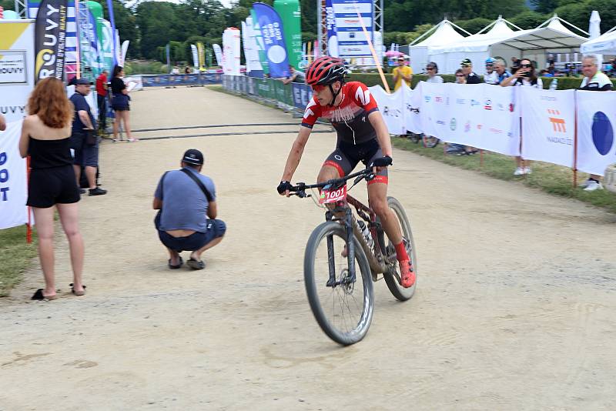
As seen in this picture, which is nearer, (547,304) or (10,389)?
(10,389)

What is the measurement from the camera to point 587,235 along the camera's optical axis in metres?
8.51

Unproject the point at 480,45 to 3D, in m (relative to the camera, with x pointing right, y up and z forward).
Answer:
(9.52, 8.88, 41.47)

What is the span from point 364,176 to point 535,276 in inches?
94.1

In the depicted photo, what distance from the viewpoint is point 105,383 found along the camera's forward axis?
4.55m

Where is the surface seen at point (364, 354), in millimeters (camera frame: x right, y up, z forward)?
(374, -984, 4949)

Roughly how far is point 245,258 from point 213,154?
9076mm

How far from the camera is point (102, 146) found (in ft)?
62.5

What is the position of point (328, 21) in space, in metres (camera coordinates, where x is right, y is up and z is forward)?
(0.79, 7.11, 28.91)

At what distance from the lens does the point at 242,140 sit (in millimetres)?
19484

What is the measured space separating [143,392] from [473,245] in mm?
4716

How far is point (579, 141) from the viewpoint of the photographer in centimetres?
1100

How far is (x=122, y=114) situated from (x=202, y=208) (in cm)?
1258

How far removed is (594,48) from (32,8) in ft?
61.3

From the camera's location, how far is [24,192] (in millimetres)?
8961

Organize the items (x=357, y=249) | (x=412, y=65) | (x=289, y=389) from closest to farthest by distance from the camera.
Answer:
1. (x=289, y=389)
2. (x=357, y=249)
3. (x=412, y=65)

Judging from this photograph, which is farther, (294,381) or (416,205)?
(416,205)

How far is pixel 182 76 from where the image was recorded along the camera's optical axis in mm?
71125

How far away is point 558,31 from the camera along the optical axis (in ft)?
126

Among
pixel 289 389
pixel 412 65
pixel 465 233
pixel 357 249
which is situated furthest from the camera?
pixel 412 65

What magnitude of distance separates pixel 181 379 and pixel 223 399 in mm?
443

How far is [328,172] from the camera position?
561 cm

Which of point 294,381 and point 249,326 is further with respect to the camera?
point 249,326
